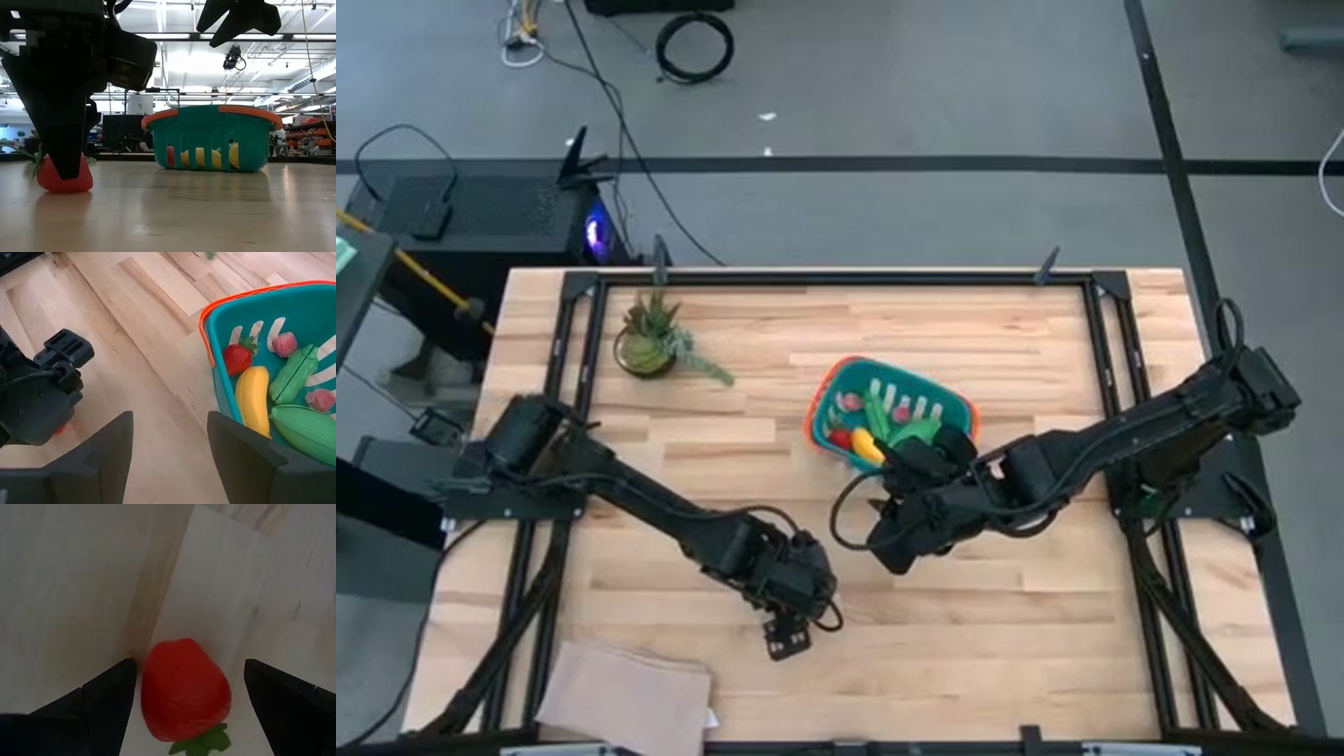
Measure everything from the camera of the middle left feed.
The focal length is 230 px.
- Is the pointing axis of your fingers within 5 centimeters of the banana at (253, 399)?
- No
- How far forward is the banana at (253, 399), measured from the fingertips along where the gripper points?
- 138 millimeters
